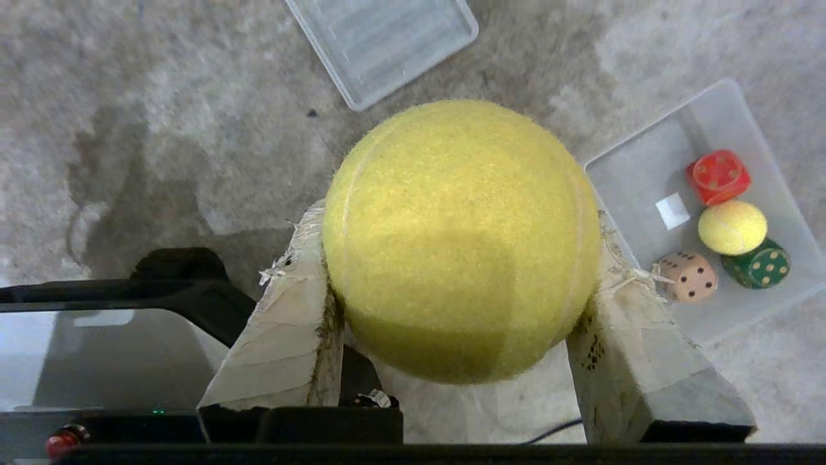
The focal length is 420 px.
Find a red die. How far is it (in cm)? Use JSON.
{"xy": [718, 173], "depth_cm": 46.5}
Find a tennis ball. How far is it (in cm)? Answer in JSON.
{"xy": [732, 227], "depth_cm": 47.5}
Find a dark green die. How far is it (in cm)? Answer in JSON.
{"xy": [758, 268], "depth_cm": 48.6}
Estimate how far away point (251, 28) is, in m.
0.518
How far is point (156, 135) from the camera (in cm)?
55.2
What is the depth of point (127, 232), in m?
0.581
